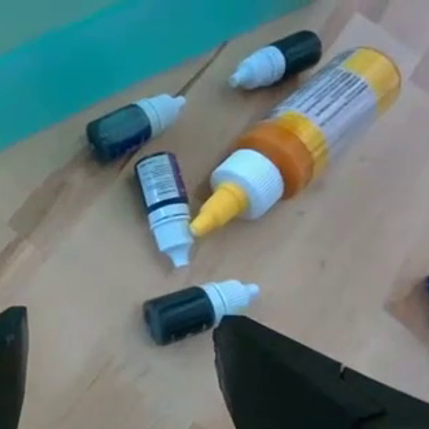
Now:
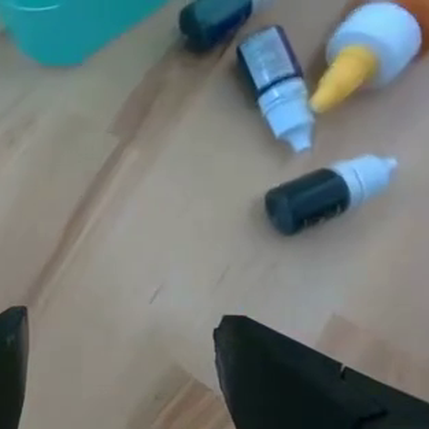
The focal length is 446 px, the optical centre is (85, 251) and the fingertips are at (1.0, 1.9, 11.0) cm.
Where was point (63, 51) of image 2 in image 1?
out of view
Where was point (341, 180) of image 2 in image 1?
[208, 301]
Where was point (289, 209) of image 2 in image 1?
[160, 322]
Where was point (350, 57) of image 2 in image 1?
[226, 192]
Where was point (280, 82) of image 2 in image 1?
[167, 204]
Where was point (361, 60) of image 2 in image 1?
[234, 197]
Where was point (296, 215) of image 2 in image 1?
[166, 329]
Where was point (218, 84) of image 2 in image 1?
[116, 193]
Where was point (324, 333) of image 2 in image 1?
out of view
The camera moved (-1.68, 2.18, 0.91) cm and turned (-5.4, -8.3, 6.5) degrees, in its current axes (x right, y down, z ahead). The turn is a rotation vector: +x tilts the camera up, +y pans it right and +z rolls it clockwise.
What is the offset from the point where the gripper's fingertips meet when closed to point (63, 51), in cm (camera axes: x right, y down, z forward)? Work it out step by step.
In image 1: out of view, so can't triangulate
Depth by eye ≈ 17.7 cm
Right of the camera = (x - centre x) × depth / focal length = (63 - 85) × 17.7 / 446 = -0.9 cm
Down from the camera = (y - centre y) × depth / focal length = (51 - 251) × 17.7 / 446 = -7.9 cm
From the fingertips = (right, down, depth) - fingertips = (-0.9, -7.9, 17.7) - (1.0, 1.9, 11.0) = (-1.9, -9.8, 6.7) cm
Between the fingers? no
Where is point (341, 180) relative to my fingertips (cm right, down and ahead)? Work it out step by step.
In image 1: (208, 301)
Lens distortion: small
Corrected for the turn = (208, 301) rotated by (5.4, 8.3, -6.5) degrees = (283, 242)
Disparity in y = 242 - 180 = 62 px
Pixels from centre = 242 - 251 = -9 px
Depth = (focal length × move down - pixels from centre × move ahead) / disparity = (446 × 2.18 - (-9) × 0.91) / 62 = (972.28 - (-8.19)) / 62 = 980.47 / 62 = 15.8 cm
Right of the camera = (x - centre x) × depth / focal length = (341 - 85) × 15.8 / 446 = 9.1 cm
Down from the camera = (y - centre y) × depth / focal length = (180 - 251) × 15.8 / 446 = -2.5 cm
From the fingertips = (right, down, depth) - fingertips = (9.1, -2.5, 15.8) - (1.0, 1.9, 11.0) = (8.1, -4.4, 4.8) cm
Between the fingers? no
